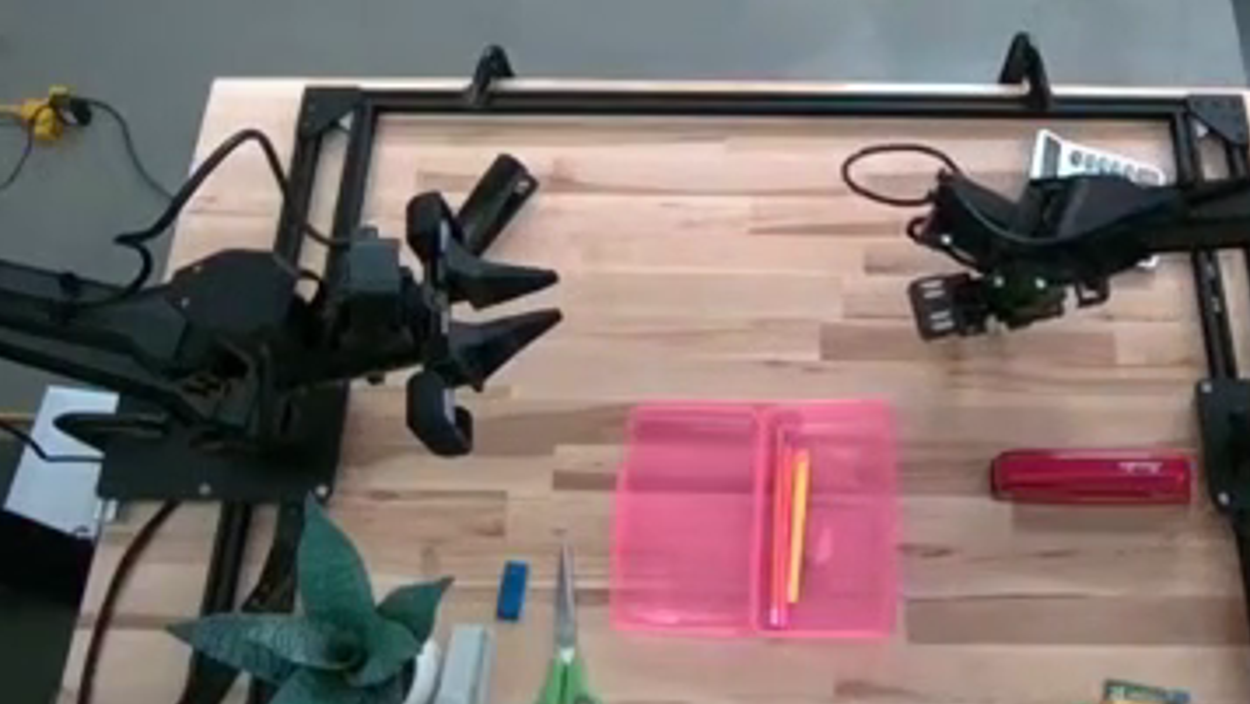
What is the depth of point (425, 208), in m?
0.800
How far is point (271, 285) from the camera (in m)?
0.694
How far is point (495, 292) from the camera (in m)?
0.800
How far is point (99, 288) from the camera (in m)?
0.770
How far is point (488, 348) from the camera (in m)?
0.775
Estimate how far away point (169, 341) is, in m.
0.763
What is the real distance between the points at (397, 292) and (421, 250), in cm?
9.8
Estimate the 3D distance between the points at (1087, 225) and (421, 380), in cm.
48.3
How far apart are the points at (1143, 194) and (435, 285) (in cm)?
51.4
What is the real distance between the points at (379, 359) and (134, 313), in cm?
17.5
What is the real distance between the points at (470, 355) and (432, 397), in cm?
5.8
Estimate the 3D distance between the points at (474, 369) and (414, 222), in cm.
11.7
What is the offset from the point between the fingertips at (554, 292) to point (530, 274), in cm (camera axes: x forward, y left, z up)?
0.2, 1.7, 1.2
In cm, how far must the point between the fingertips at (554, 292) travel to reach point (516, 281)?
3.1
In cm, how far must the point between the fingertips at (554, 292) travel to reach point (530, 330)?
3.2
